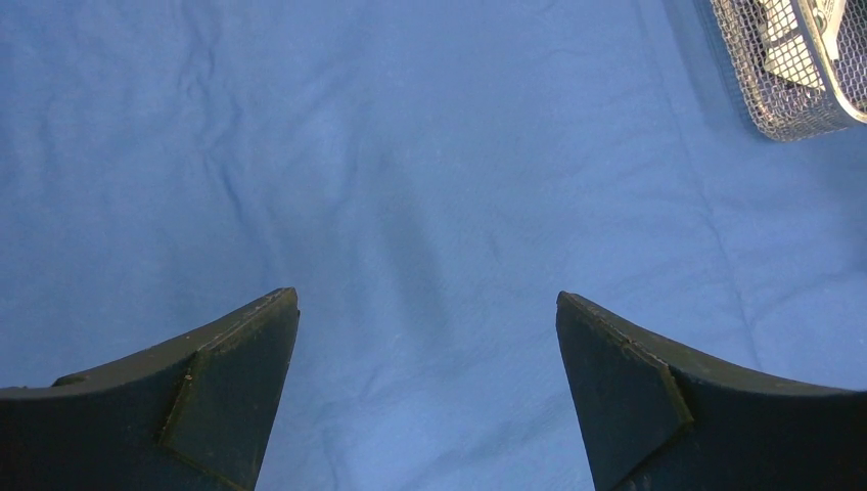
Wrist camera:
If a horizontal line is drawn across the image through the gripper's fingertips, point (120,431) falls below it.
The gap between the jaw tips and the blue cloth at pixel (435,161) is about 165 millimeters.
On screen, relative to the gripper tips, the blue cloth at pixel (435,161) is higher.
